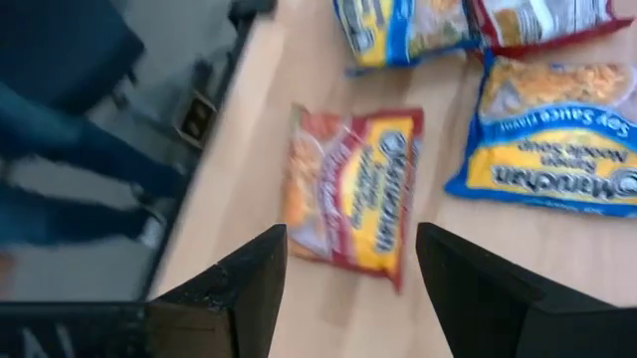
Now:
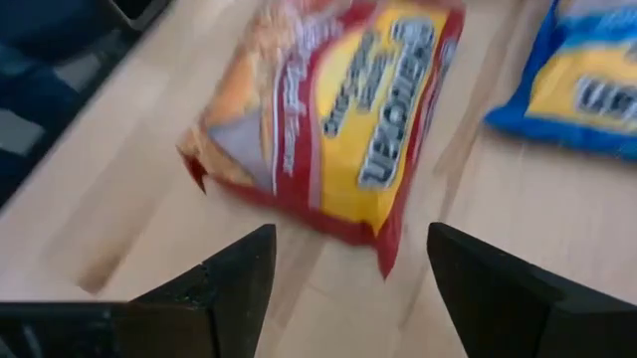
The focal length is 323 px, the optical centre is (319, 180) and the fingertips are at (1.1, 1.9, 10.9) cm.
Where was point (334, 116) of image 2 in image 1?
[356, 215]
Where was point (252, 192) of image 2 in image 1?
[317, 260]
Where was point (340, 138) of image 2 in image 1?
[362, 228]
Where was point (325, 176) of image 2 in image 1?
[357, 250]
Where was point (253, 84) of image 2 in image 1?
[304, 200]
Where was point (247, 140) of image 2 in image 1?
[309, 236]
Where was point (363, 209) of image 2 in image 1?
[380, 263]
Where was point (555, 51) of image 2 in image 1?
[478, 144]
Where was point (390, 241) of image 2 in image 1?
[398, 276]
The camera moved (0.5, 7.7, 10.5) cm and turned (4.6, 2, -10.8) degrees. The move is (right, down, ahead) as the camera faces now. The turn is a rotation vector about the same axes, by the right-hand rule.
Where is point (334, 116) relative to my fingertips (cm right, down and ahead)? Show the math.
Match in image 1: (356, 215)
Lens distortion: small
Without the rotation = (356, 215) rotated by (-4.6, -2, 10.8) degrees = (335, 247)
Disparity in y = 247 − 116 = 131 px
Pixels from centre = 247 − 180 = 67 px
Depth = (focal length × move down − pixels from centre × move ahead) / disparity = (323 × 7.7 − 67 × 10.5) / 131 = (2487.1 − 703.5) / 131 = 1783.6 / 131 = 13.6 cm
Right of the camera = (x − centre x) × depth / focal length = (334 − 319) × 13.6 / 323 = 0.6 cm
Down from the camera = (y − centre y) × depth / focal length = (116 − 180) × 13.6 / 323 = -2.7 cm
From the fingertips = (right, down, depth) − fingertips = (0.6, -2.7, 13.6) − (1.1, 1.9, 10.9) = (-0.5, -4.6, 2.7) cm
Would closing now pinch that exact spot? no
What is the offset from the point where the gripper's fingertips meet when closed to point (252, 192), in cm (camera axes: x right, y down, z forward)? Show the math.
Match in image 1: (317, 260)
Lens distortion: small
Without the rotation = (317, 260) rotated by (-4.6, -2, 10.8) degrees = (288, 285)
Disparity in y = 285 − 192 = 93 px
Pixels from centre = 285 − 180 = 105 px
Depth = (focal length × move down − pixels from centre × move ahead) / disparity = (323 × 7.7 − 105 × 10.5) / 93 = (2487.1 − 1102.5) / 93 = 1384.6 / 93 = 14.9 cm
Right of the camera = (x − centre x) × depth / focal length = (252 − 319) × 14.9 / 323 = -3.1 cm
Down from the camera = (y − centre y) × depth / focal length = (192 − 180) × 14.9 / 323 = 0.6 cm
From the fingertips = (right, down, depth) − fingertips = (-3.1, 0.6, 14.9) − (1.1, 1.9, 10.9) = (-4.2, -1.3, 4.0) cm
Would closing now pinch that exact spot? no
